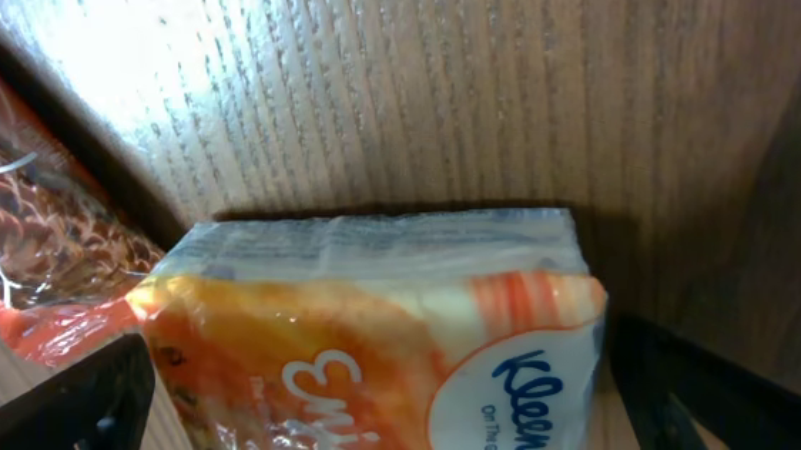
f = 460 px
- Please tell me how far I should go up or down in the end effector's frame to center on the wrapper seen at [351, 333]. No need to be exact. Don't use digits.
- up by one inch
